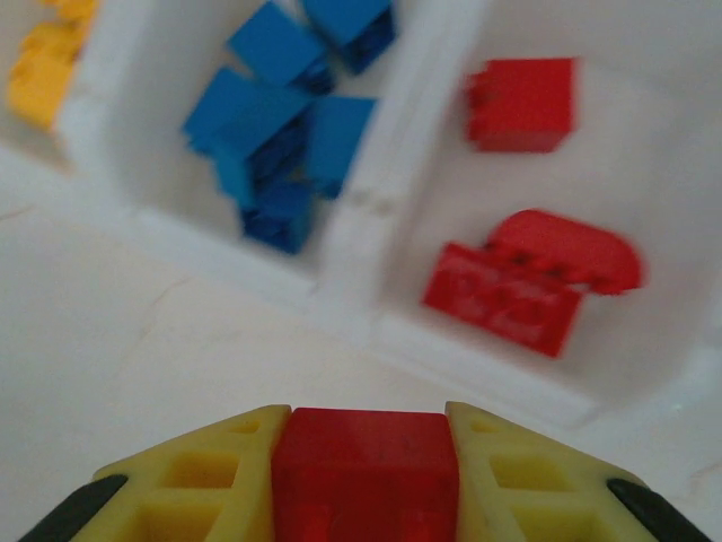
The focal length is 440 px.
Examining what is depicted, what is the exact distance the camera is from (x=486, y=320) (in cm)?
19.3

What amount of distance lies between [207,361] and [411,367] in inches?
4.64

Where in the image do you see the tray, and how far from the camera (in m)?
[401, 169], 0.151 m

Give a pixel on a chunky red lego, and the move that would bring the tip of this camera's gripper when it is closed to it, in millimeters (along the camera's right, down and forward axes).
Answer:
(363, 480), offset (-1, -1, -25)

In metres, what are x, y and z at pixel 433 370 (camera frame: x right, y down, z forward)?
(0.031, 0.042, 0.186)

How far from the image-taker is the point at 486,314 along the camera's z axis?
19.3 centimetres

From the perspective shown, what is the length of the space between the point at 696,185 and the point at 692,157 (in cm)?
2.2

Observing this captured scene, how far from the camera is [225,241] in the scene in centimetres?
19.8

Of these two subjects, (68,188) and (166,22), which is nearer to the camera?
(166,22)

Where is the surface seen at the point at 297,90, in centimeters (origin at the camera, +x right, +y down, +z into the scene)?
(-3.0, -8.6, 21.2)

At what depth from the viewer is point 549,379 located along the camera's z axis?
17.3cm

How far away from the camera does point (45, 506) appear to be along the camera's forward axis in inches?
9.97

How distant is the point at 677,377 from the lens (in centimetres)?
13.8

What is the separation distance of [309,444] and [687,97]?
0.772ft

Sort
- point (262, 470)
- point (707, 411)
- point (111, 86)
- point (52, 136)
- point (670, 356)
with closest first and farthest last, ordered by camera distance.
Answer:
point (262, 470), point (670, 356), point (111, 86), point (707, 411), point (52, 136)

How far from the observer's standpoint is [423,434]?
77 millimetres

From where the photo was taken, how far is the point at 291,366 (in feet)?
0.769

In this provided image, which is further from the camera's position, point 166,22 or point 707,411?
point 707,411

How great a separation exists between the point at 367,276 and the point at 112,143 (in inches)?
4.66
